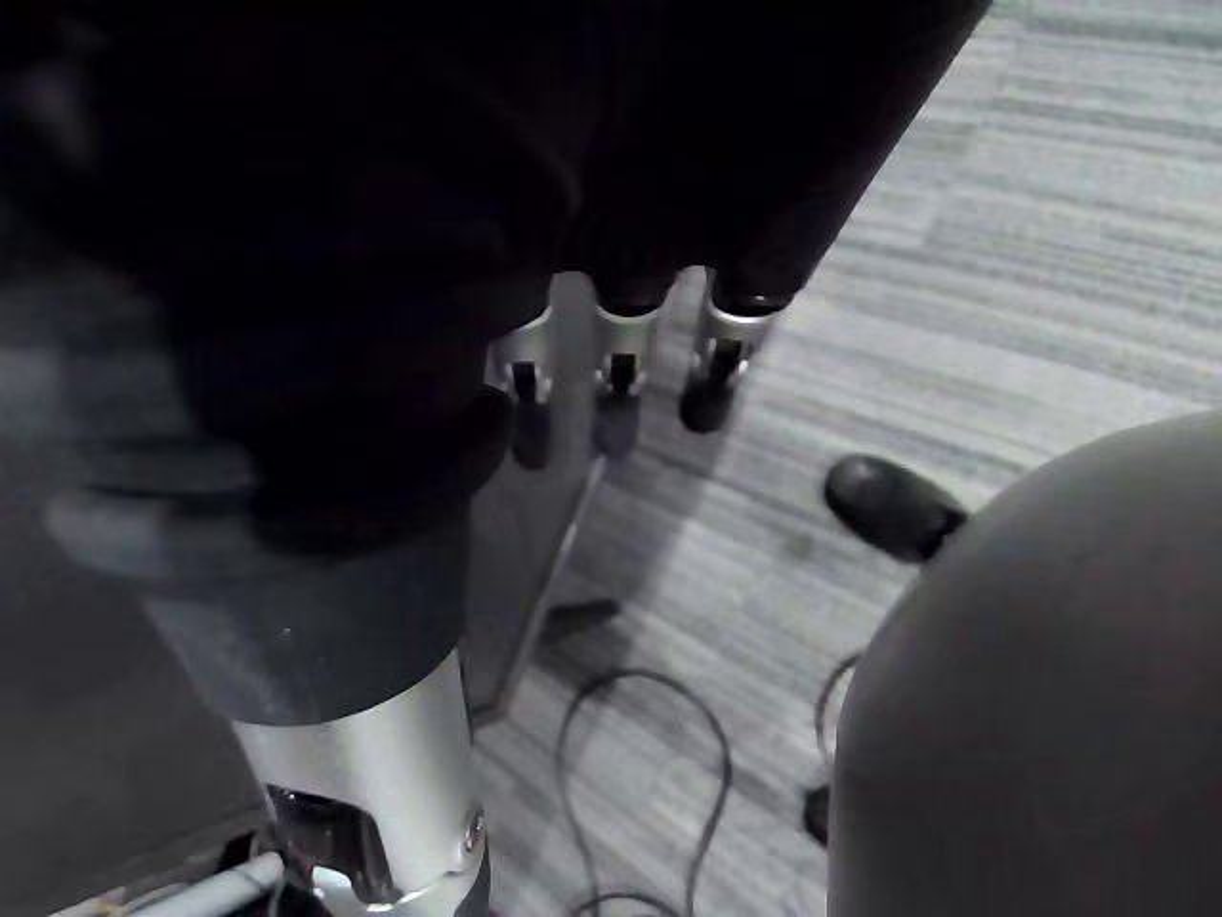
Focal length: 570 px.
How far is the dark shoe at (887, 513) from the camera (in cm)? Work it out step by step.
Actual span ≈ 7.3 cm
Endpoints: (870, 545), (910, 473)
Span in pixels = √((910 − 870)² + (545 − 473)²) = 82 px
Distance = focal length × actual span ÷ span in pixels = 570 × 7.3 ÷ 82 = 50.7 cm
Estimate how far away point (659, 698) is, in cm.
62.4
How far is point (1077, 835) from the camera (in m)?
0.081
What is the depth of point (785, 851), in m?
0.566
